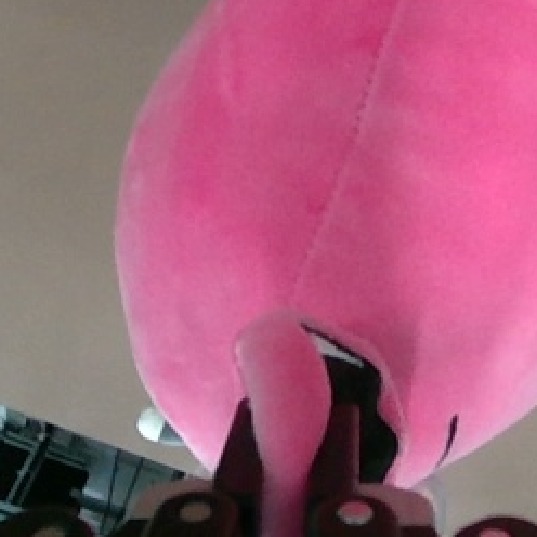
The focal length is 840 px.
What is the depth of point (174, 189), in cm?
20.1
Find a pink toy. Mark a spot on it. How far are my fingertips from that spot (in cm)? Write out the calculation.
Where the fingertips would meet: pixel (295, 489), depth ≈ 16.4 cm
Pink toy: pixel (382, 156), depth ≈ 18.0 cm
Forward = object depth − fingertip depth = 18.0 − 16.4 = 1.6 cm
Right of the fingertips ≈ 1.8 cm
Down from the fingertips ≈ -6.5 cm
Distance = √(forward² + right² + down²) = √(1.6² + 1.8² + (-6.5)²) = 6.9 cm
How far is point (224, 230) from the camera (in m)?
0.186
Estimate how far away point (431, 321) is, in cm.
17.6
